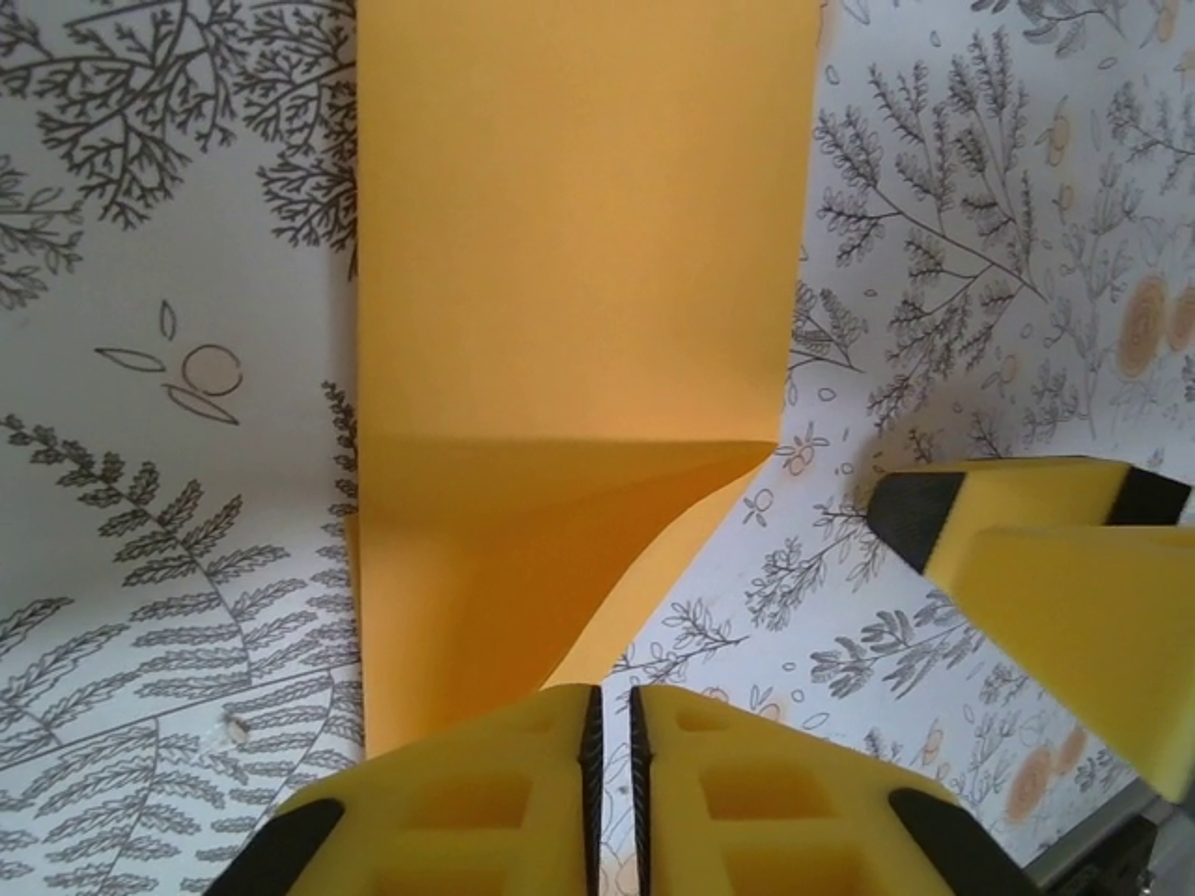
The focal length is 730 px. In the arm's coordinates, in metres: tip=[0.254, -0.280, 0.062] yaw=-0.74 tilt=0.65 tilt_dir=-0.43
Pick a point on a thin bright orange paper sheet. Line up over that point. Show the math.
Thin bright orange paper sheet: pixel (583, 167)
Going straight down, the gripper lands at: (463, 589)
Offset right in the picture ≈ 0.027 m
Offset up in the picture ≈ 0.072 m
Picture right, in the arm's axes = (cos(yaw), sin(yaw)) = (cos(-0.74), sin(-0.74)) = (0.738, -0.674)
Picture up, in the arm's axes = (-sin(yaw), cos(yaw)) = (0.674, 0.738)
Move = offset right × picture right + offset up × picture up = 0.027 × (0.738, -0.674) + 0.072 × (0.674, 0.738) = (0.068, 0.035) m
New position = tip + move = (0.254, -0.280) + (0.068, 0.035) = (0.322, -0.245) m
Length of the move = √(0.068² + 0.035²) = 0.076 m
Lined up to begin with (within 0.02 m)? 0.076 ≥ 0.02, so no
